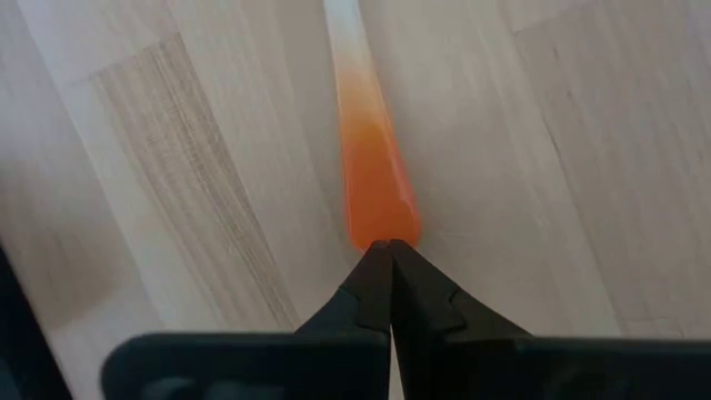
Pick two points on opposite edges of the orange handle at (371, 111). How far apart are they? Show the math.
True span ≈ 5.6 cm
Edges: (363, 28), (385, 238)
Span in the image = sqrt((385 - 363)^2 + (238 - 28)^2) = 211 px
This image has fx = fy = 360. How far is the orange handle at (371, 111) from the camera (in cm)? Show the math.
Depth = focal length * true span / span in the image = 360 * 5.6 / 211 = 9.6 cm
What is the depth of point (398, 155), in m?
0.10
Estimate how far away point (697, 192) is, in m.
0.09
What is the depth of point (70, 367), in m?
0.12
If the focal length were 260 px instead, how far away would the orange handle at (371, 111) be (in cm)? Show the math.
Depth = focal length * true span / span in the image = 260 * 5.6 / 211 = 6.9 cm
